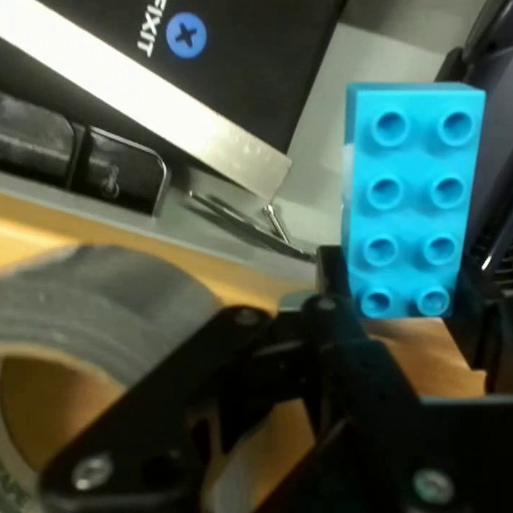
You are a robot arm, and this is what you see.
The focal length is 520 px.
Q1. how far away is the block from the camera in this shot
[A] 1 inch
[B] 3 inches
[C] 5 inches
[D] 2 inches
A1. [C] 5 inches

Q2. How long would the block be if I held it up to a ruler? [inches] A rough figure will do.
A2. 3 inches

